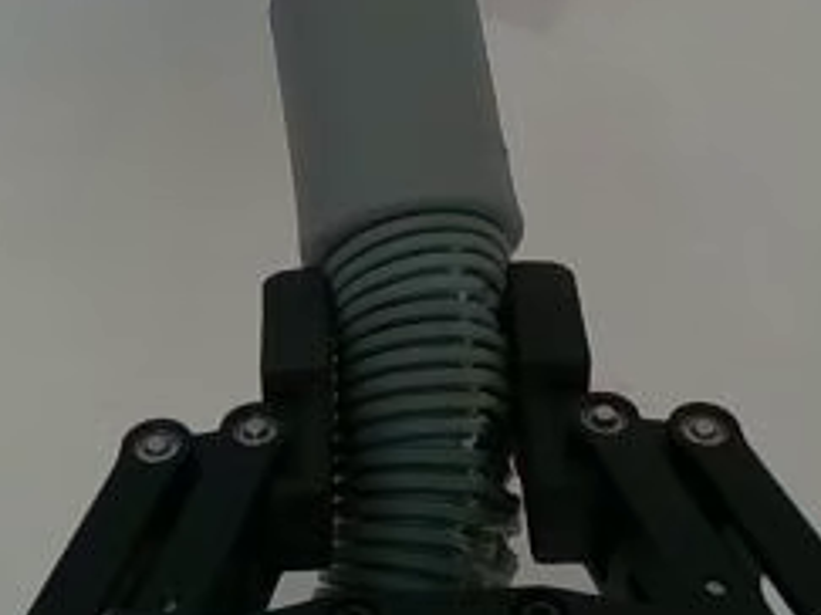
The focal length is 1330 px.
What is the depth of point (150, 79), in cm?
34.8
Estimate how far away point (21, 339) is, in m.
0.295
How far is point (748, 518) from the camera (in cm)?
14.1
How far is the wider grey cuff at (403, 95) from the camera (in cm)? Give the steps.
Physical size ≈ 2.8 cm
Opposite edges: (285, 112), (492, 84)
Size in the image = √((492 - 285)² + (112 - 84)²) = 209 px
Depth = focal length × physical size / size in the image = 1330 × 2.8 / 209 = 17.8 cm
